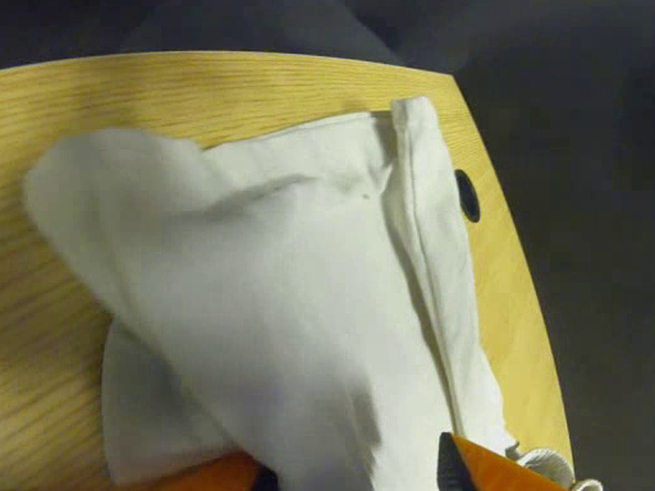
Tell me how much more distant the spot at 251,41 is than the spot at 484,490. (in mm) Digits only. 358
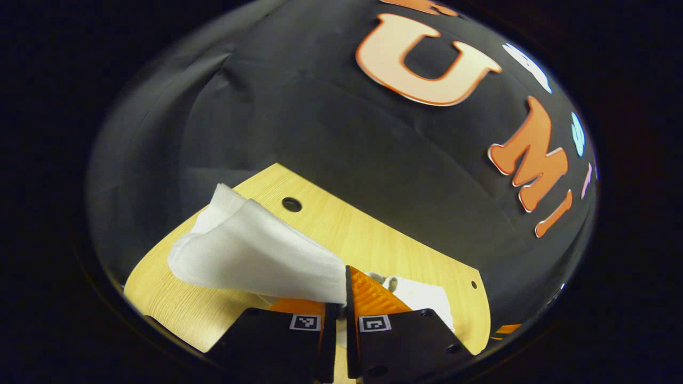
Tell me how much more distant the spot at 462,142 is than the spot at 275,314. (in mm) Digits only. 275
